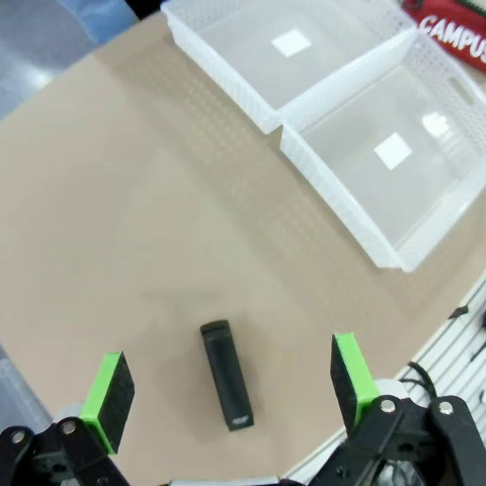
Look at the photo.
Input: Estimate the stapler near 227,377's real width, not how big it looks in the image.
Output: 3.0 cm
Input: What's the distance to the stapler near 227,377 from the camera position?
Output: 36.0 cm
